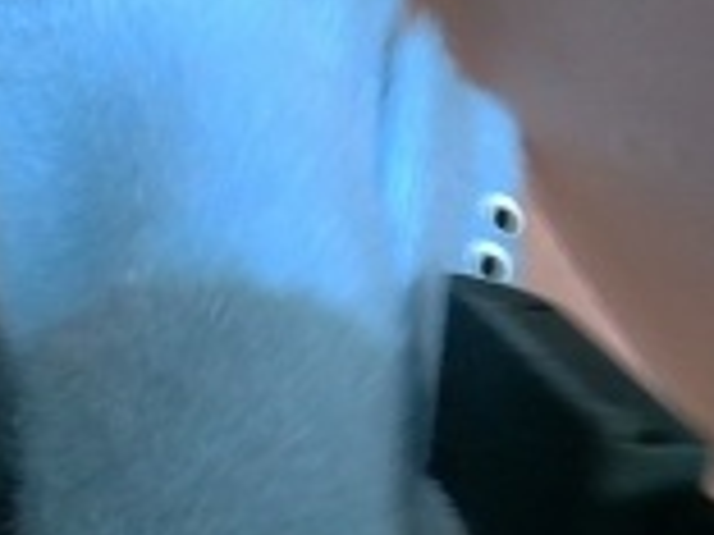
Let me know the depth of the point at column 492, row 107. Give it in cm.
Approximately 14.9 centimetres.
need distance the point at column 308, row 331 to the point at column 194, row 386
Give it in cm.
I'd say 1.1 centimetres.
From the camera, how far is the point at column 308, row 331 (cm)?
Close to 8.8 centimetres.
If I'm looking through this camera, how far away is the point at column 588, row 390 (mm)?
Somewhere near 83 millimetres.
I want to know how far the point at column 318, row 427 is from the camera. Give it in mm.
Somewhere near 85 millimetres.
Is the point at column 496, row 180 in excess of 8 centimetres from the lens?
Yes.
